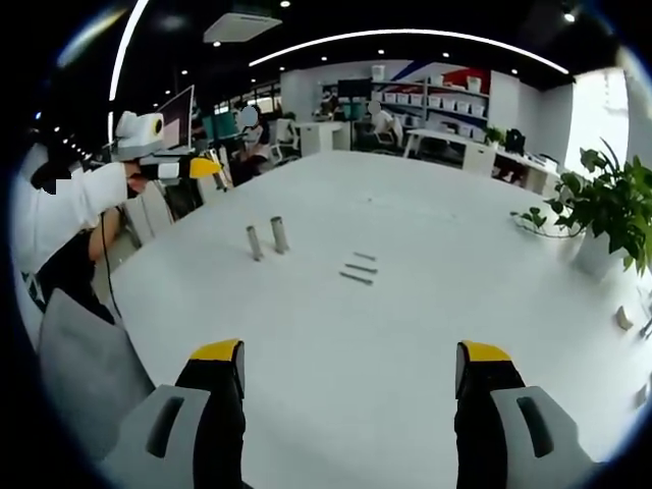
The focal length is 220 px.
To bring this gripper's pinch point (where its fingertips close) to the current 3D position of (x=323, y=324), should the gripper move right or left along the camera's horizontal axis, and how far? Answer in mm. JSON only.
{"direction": "left", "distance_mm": 22}

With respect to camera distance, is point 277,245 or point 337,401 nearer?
point 337,401

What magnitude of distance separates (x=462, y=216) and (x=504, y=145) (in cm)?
328.1

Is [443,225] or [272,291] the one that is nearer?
[272,291]

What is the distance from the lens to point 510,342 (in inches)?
7.98

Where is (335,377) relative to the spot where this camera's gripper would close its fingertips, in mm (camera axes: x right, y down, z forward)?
(-7, 73, 75)

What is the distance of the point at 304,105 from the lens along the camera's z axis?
487.2 cm

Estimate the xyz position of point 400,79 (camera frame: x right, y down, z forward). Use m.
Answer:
(1.533, -4.170, 3.944)

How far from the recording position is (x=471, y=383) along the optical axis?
6.9cm

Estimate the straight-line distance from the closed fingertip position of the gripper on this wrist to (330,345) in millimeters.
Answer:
119

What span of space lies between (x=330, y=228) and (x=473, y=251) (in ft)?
0.96

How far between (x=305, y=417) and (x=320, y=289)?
0.18m

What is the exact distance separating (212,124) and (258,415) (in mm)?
2054

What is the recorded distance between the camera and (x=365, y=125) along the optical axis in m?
3.94

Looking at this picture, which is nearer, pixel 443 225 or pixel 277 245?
pixel 277 245

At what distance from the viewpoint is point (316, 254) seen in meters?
0.37

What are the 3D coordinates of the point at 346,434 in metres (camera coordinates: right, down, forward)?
(0.008, 0.173, 0.148)

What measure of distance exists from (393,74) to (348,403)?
19.725ft

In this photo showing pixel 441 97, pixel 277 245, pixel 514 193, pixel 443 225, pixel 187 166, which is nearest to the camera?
pixel 187 166

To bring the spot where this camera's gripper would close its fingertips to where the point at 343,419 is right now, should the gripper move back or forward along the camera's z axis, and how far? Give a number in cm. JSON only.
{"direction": "forward", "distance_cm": 3.6}

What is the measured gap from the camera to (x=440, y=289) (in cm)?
29.5

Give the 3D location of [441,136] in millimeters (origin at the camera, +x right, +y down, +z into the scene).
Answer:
(1518, -1674, 2609)

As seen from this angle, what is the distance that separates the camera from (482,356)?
0.257 ft

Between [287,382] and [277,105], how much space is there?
21.216 ft

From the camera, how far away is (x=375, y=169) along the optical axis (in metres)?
0.80

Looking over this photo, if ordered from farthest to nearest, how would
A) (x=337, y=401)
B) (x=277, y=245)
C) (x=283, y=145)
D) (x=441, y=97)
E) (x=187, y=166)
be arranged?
(x=441, y=97), (x=283, y=145), (x=277, y=245), (x=187, y=166), (x=337, y=401)

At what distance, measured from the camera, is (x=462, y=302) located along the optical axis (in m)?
0.27
